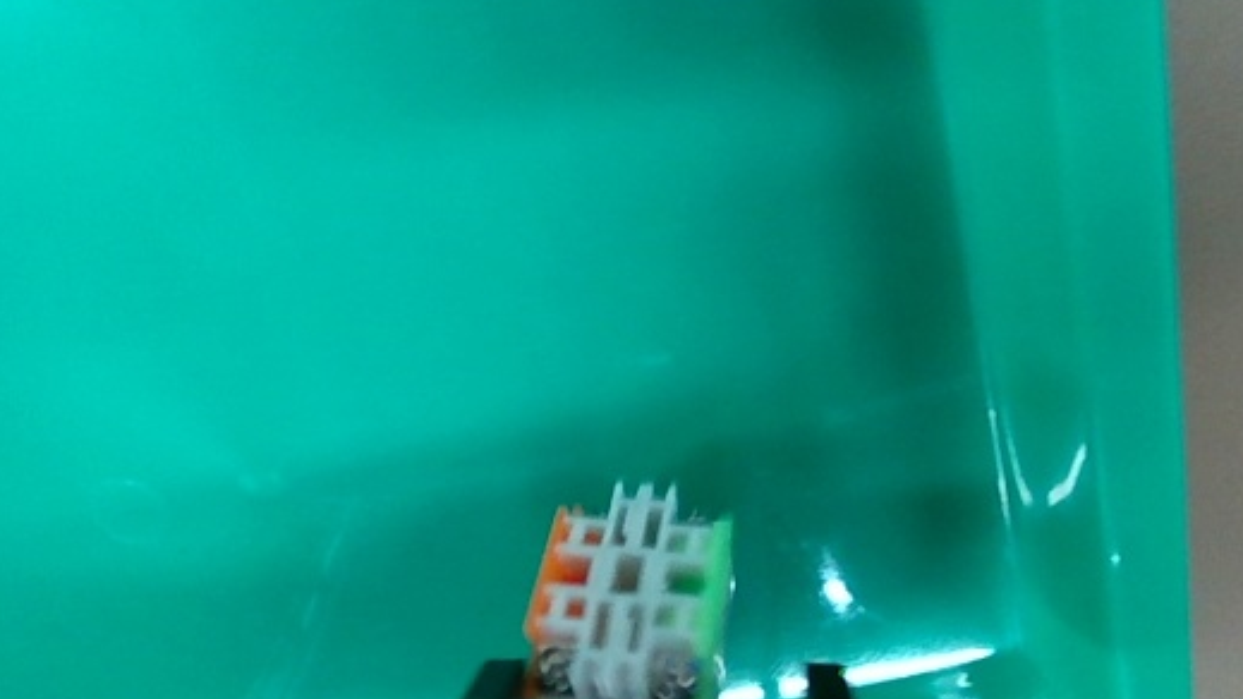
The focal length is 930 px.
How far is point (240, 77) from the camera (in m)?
0.148
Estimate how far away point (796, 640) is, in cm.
21.1
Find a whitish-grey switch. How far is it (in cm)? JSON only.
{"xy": [635, 604], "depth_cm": 15.5}
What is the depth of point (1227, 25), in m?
0.145
